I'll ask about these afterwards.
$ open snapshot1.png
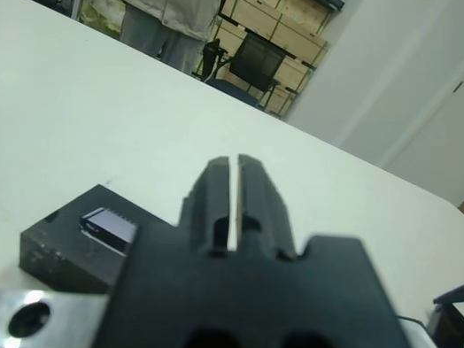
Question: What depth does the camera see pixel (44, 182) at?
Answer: ~0.17 m.

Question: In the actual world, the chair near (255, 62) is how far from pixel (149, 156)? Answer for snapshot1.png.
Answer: ~1.79 m.

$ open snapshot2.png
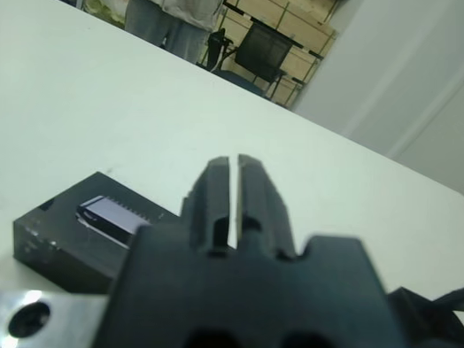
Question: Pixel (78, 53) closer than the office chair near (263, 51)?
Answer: Yes.

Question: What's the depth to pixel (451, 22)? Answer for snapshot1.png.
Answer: ~1.78 m.

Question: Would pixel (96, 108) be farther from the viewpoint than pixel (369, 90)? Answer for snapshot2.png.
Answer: No.

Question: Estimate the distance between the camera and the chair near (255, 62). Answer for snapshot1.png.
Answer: ~1.85 m.

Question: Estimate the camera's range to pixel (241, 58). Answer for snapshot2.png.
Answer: ~1.84 m.

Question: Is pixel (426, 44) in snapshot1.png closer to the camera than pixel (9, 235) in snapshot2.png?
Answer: No.

